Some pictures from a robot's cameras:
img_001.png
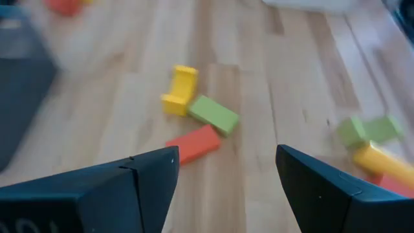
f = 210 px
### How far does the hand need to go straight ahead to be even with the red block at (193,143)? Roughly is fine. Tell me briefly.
About 12 cm, forward only.

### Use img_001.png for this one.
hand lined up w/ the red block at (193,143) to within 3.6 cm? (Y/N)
N.

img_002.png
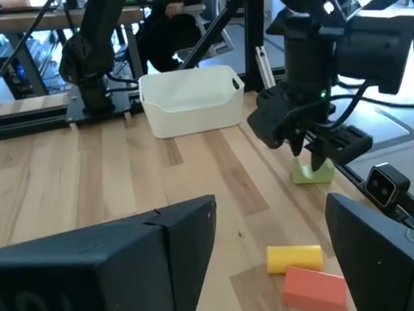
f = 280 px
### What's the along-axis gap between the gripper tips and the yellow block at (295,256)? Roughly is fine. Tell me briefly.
Around 16 cm to go.

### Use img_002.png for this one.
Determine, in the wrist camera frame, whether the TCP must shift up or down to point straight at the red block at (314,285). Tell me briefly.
Needs to go down.

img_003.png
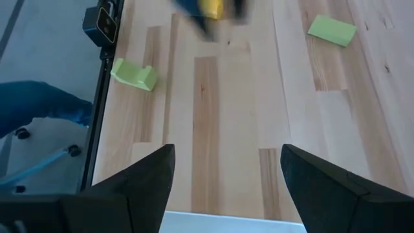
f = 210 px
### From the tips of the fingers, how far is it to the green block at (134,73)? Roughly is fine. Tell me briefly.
approx 27 cm

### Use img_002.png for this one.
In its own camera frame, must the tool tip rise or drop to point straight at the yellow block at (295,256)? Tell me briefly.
Down, as the camera sees it.

